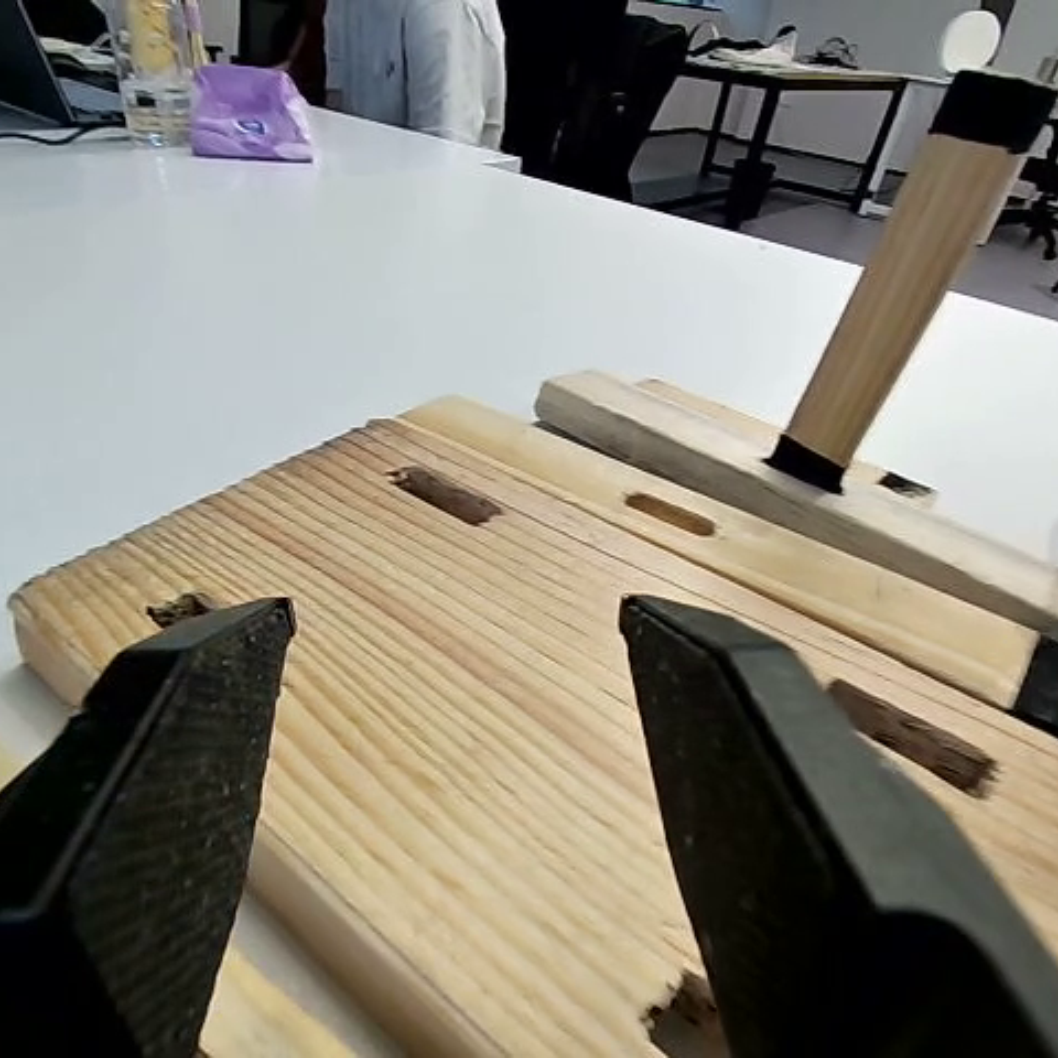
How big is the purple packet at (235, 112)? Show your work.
Physical span ≈ 11.1 cm
Endpoints: (192, 112), (305, 112)
Span in pixels = 305 - 192 = 113 px
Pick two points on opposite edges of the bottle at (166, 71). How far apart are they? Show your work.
Physical span ≈ 7.3 cm
Endpoints: (120, 75), (192, 69)
Span in pixels = √((192 - 120)² + (75 - 69)²) = 72 px
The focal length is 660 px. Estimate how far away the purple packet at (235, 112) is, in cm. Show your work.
Depth = focal length · physical span / span in pixels = 660 · 11.1 / 113 = 64.8 cm
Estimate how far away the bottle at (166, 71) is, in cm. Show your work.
Depth = focal length · physical span / span in pixels = 660 · 7.3 / 72 = 66.9 cm
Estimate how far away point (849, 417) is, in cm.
23.2
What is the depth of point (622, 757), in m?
0.15
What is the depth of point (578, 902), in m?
0.12
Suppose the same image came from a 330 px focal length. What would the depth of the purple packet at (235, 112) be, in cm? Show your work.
Depth = focal length · physical span / span in pixels = 330 · 11.1 / 113 = 32.4 cm
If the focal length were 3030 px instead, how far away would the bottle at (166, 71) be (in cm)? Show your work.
Depth = focal length · physical span / span in pixels = 3030 · 7.3 / 72 = 307.2 cm
